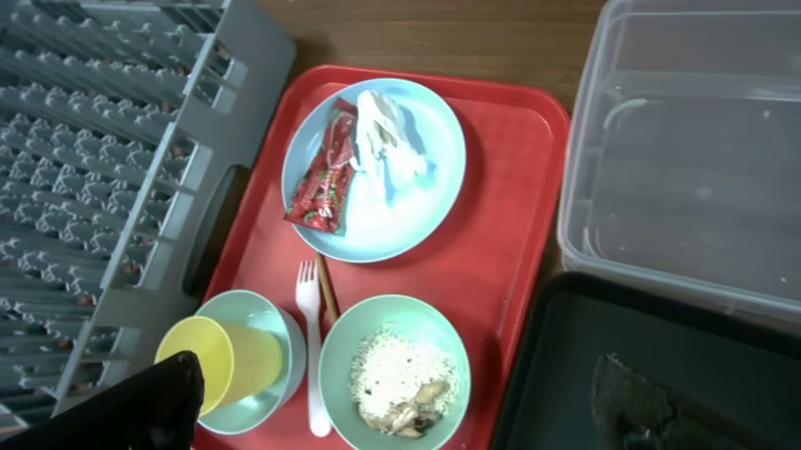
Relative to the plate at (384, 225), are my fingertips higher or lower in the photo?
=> lower
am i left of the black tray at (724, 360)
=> yes
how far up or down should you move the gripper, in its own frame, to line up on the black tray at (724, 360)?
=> 13.0 cm down
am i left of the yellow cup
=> no
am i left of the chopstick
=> no
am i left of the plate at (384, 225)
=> no
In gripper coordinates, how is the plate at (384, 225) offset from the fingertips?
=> 1.3 cm to the left / 8.7 cm down / 27.3 cm forward
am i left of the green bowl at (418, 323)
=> yes
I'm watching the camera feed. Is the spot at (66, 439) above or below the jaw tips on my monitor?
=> below
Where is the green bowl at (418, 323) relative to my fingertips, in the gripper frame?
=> 1.7 cm to the right / 14.2 cm down / 19.9 cm forward
